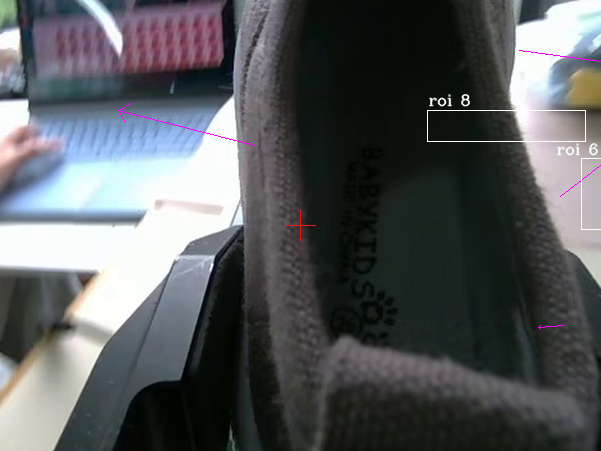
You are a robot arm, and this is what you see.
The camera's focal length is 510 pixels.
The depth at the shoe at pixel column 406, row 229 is 4.2 inches.
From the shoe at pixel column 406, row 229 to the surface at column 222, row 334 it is 2.0 inches.
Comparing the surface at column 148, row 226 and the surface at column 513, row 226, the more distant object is the surface at column 148, row 226.
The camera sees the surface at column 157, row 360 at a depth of 2.5 inches.
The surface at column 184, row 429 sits 2.5 inches from the camera.
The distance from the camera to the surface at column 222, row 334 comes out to 2.8 inches.
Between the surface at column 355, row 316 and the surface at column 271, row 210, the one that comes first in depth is the surface at column 271, row 210.
